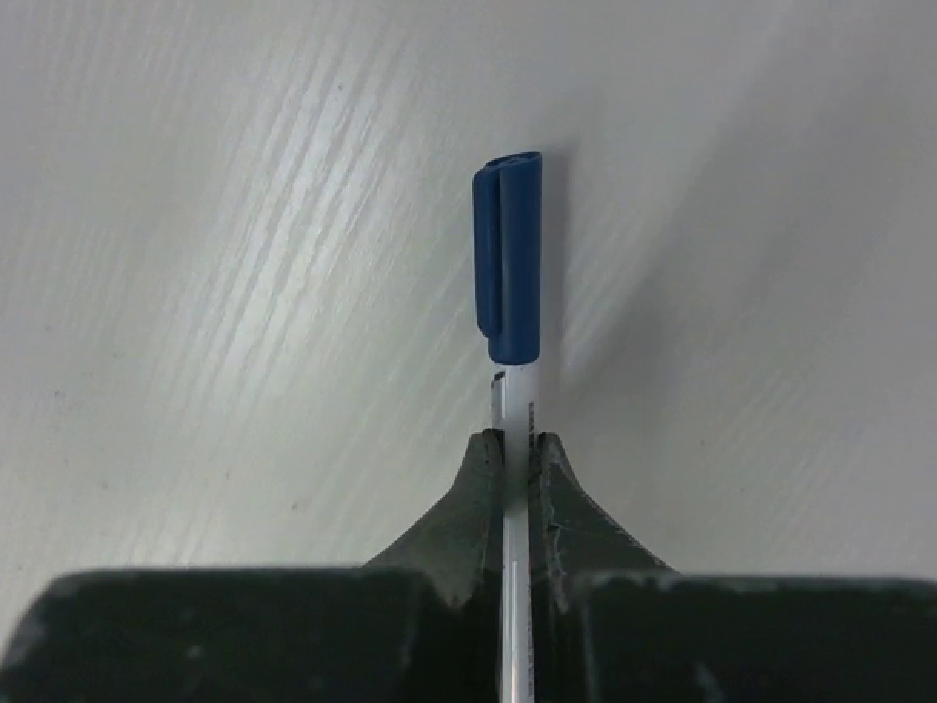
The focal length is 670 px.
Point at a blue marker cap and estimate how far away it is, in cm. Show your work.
Position in the image: (505, 183)
Endpoints: (506, 157), (506, 363)
Apparent span = 363 − 157 = 206 px
Actual span ≈ 4.0 cm
Depth = focal length × actual span / apparent span = 670 × 4.0 / 206 = 13.0 cm
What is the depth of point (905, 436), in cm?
15.5
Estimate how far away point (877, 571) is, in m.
0.167
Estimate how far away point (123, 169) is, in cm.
14.4
